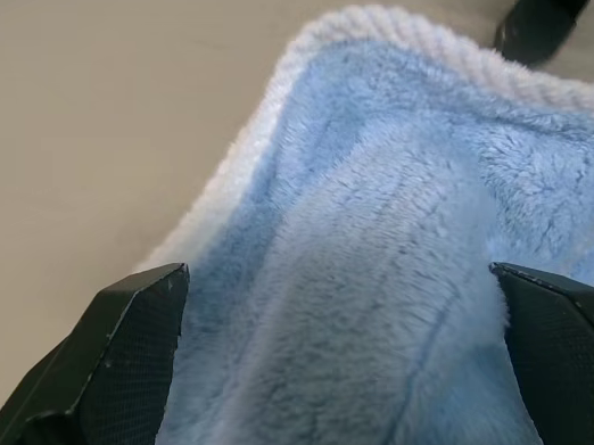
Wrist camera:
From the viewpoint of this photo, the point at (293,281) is 0.094 meters away.
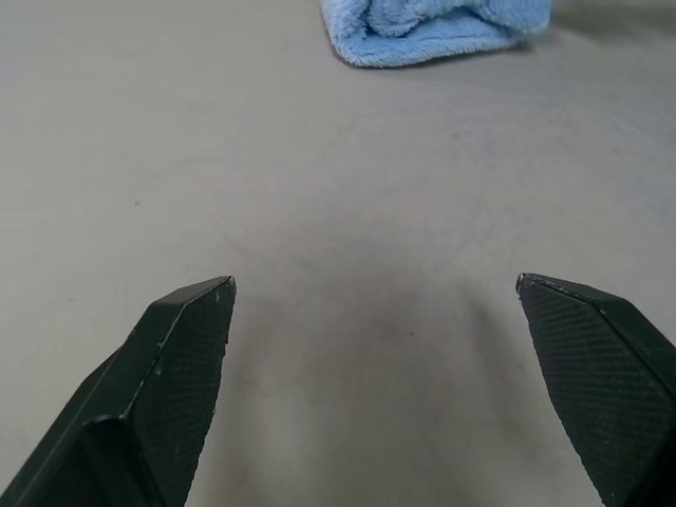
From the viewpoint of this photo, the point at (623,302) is 0.075 meters away.
